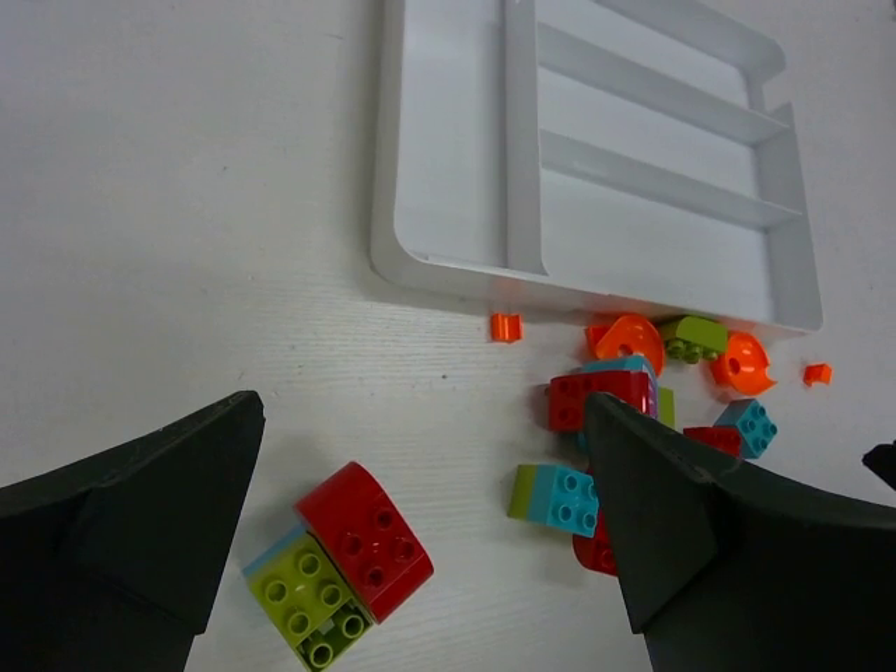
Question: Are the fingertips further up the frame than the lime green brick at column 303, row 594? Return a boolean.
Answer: True.

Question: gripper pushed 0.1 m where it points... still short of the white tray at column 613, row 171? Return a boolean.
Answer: True

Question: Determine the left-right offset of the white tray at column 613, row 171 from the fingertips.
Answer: From here, 12.1 cm to the right.

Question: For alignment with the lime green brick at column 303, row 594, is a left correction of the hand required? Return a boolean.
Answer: True

